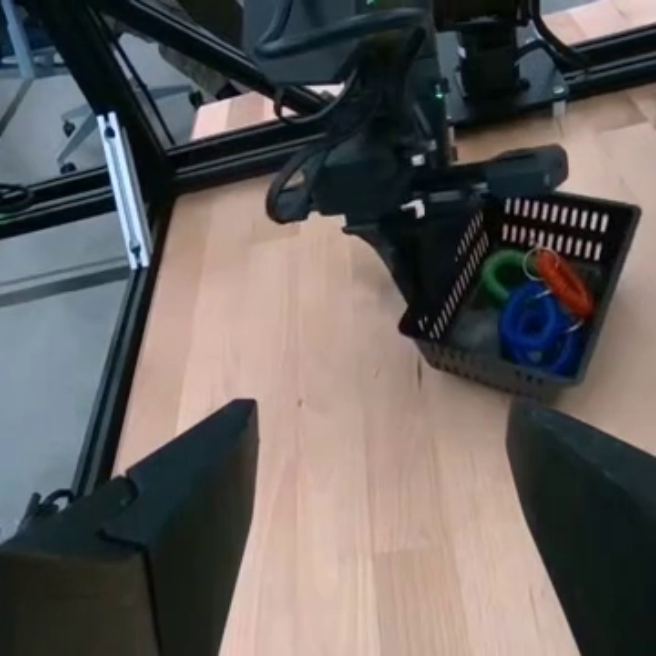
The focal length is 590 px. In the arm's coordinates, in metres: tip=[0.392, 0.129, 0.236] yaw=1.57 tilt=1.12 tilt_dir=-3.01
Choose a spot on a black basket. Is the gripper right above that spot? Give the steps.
Black basket: pixel (582, 226)
Going straight down, the gripper lands: below the picture
Gap right in the picture ≈ 0.112 m
Gap up in the picture ≈ 0.273 m
Picture right, in the arm's axes = (cos(yaw), sin(yaw)) = (cos(1.57), sin(1.57)) = (0.001, 1.000)
Picture up, in the arm's axes = (-sin(yaw), cos(yaw)) = (-1.000, 0.001)
Move = gap right × picture right + gap up × picture up = 0.112 × (0.001, 1.000) + 0.273 × (-1.000, 0.001) = (-0.273, 0.112) m
Target = tip + move = (0.392, 0.129) + (-0.273, 0.112) = (0.119, 0.241) m
Distance to move = √((-0.273)² + 0.112²) = 0.295 m
Lined up (within 0.02 m)? 0.295 ≥ 0.02, so no
